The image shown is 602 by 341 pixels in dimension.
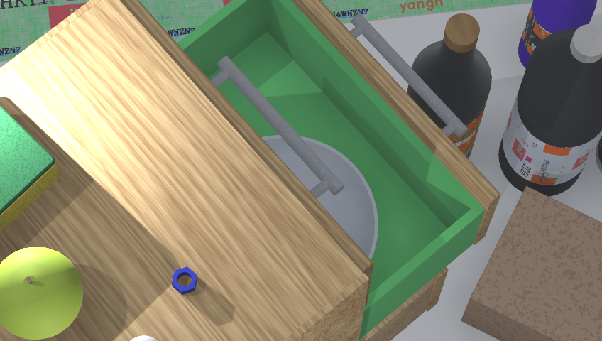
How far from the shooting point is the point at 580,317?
1643mm

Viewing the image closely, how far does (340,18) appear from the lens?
253.7cm

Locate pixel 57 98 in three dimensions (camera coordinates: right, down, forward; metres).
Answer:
(-0.175, -0.052, 1.251)

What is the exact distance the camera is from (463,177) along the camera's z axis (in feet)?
4.54

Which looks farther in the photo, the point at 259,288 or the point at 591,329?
the point at 591,329

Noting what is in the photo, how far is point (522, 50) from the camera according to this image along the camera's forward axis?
1806mm

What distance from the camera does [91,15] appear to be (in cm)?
127.2

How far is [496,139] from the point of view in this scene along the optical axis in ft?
5.91

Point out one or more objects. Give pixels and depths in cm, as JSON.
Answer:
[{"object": "nut", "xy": [183, 273], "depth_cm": 120.5}]

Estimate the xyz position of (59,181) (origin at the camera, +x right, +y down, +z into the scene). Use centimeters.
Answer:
(-17.0, 0.8, 123.2)

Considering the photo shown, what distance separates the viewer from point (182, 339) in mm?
1197

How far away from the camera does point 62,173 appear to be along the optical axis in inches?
48.57

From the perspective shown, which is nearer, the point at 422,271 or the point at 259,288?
the point at 259,288

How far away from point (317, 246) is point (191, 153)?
0.11 metres

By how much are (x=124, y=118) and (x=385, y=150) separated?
314mm

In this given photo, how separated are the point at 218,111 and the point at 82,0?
133.6 centimetres

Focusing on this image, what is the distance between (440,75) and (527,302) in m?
0.24

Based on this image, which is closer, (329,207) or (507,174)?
(329,207)
